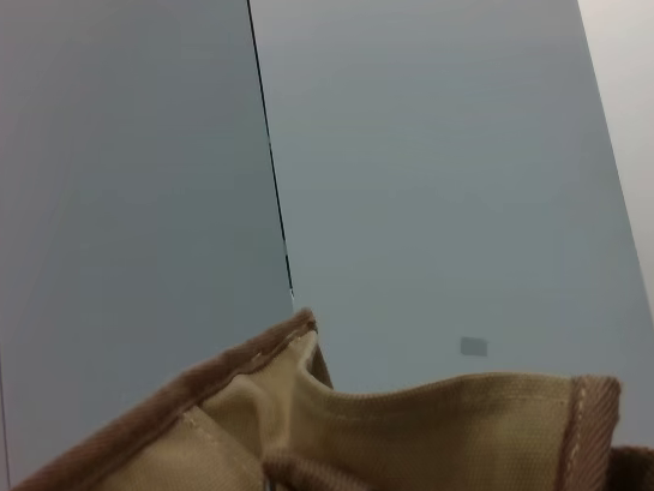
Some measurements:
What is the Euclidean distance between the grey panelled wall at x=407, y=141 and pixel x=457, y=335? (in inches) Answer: Estimated: 9.5 inches.
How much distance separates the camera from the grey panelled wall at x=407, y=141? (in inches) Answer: Close to 35.2 inches.
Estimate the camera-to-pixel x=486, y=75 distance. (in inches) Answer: Approximately 35.7 inches.
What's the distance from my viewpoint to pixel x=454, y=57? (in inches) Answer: That's 35.6 inches.
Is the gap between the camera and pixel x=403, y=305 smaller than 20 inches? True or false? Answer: False.
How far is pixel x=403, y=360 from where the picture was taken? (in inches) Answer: Looks like 34.4 inches.
